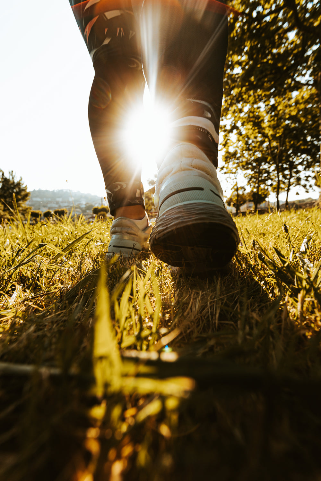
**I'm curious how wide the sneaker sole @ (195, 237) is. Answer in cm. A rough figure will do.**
9

